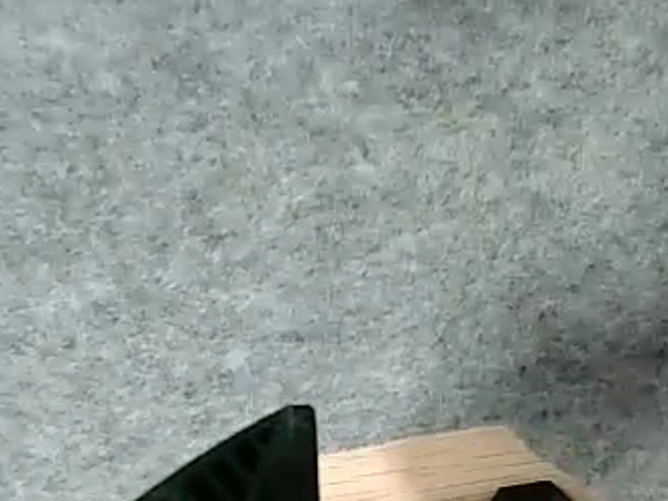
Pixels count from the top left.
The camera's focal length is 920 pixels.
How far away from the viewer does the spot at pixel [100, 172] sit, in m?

0.19 metres

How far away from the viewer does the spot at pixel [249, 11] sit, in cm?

17 centimetres

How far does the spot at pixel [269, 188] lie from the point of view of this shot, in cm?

19 centimetres

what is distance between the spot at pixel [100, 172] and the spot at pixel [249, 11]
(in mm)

46 millimetres

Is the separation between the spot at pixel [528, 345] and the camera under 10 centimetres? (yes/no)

no

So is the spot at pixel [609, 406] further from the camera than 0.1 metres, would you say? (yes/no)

yes

